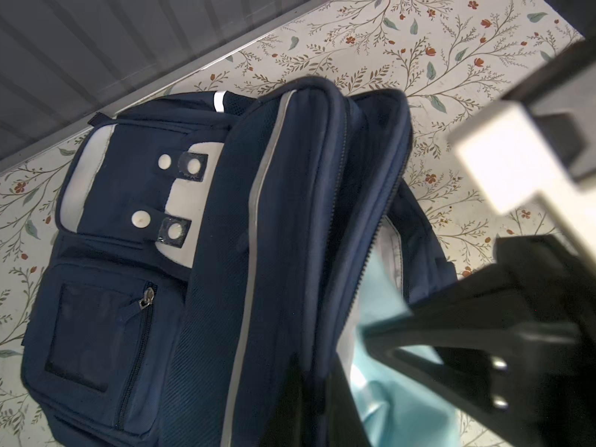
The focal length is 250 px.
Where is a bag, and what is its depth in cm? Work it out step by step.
Location: (141, 306)
Opposite edges: (50, 263), (445, 260)
Size in the image = sqrt((445 - 50)^2 + (263 - 260)^2) = 395 px
Actual size ≈ 41.4 cm
Depth = focal length * actual size / size in the image = 250 * 41.4 / 395 = 26.2 cm
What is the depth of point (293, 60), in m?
0.400
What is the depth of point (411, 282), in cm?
25.1
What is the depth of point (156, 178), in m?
0.267
